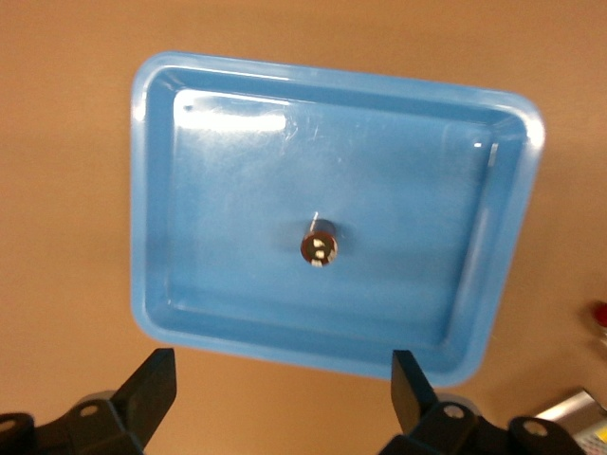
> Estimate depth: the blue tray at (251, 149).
About 333 mm from the camera.
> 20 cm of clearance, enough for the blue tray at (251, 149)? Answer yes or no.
no
